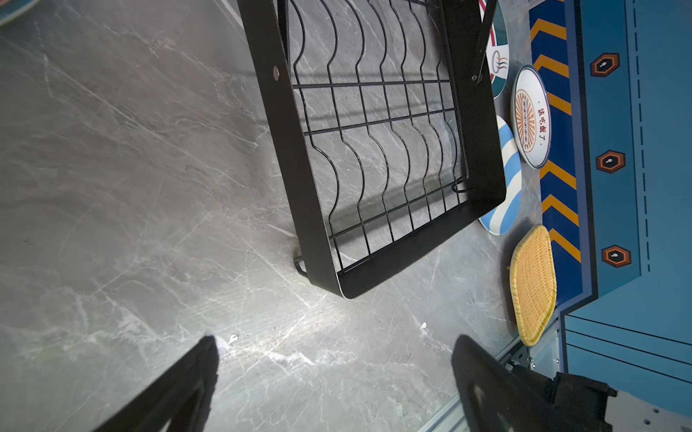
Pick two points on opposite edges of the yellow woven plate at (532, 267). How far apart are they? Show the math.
Actual span ≈ 20.6 cm
Edge pixels: (526, 234), (540, 336)
Span in pixels = sqrt((540 - 526)^2 + (336 - 234)^2) = 103 px
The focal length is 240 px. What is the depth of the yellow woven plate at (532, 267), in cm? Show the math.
Distance = focal length * actual span / span in pixels = 240 * 20.6 / 103 = 48.0 cm
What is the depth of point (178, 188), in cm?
18.0
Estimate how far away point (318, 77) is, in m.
0.242
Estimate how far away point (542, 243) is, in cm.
51.1
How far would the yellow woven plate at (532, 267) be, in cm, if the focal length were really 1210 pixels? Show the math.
Distance = focal length * actual span / span in pixels = 1210 * 20.6 / 103 = 242.0 cm
